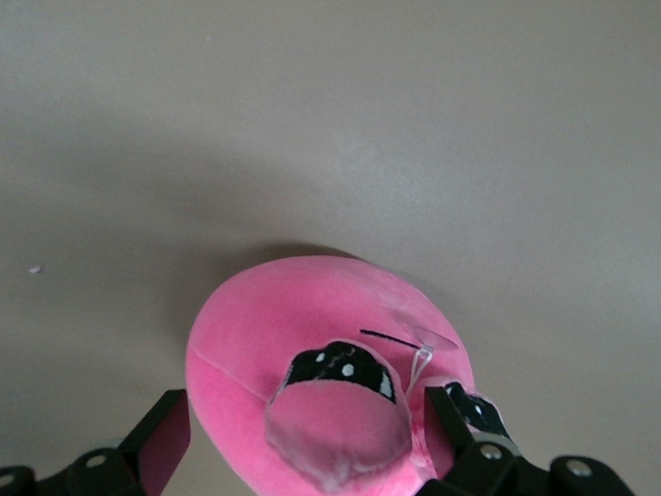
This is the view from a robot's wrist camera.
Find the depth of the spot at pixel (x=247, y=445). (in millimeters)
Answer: About 198 millimeters from the camera.
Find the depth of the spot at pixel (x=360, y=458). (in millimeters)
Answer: About 144 millimeters from the camera.
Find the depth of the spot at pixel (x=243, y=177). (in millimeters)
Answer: About 289 millimeters from the camera.
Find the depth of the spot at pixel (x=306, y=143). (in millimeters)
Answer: About 288 millimeters from the camera.
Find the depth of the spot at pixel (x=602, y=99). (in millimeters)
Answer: About 300 millimeters from the camera.
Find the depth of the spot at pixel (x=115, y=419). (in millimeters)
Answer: About 314 millimeters from the camera.
